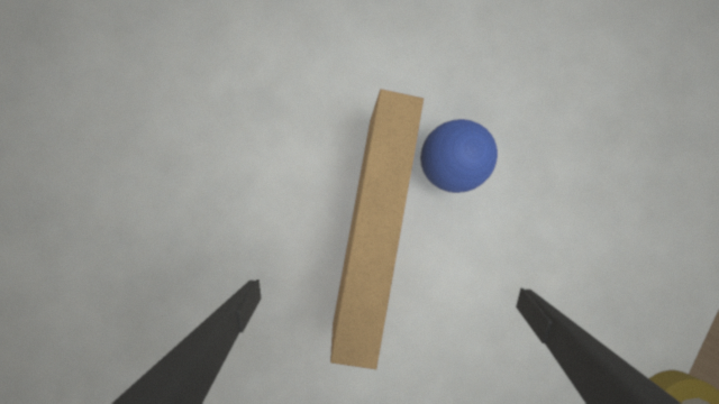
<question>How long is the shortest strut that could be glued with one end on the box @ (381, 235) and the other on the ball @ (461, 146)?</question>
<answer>about 1.6 centimetres</answer>
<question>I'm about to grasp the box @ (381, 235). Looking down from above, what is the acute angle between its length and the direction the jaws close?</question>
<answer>about 81°</answer>
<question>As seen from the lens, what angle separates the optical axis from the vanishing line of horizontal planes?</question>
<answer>about 85°</answer>
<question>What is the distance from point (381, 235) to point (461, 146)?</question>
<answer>about 9.7 centimetres</answer>
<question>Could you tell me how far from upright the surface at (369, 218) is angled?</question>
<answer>about 90°</answer>
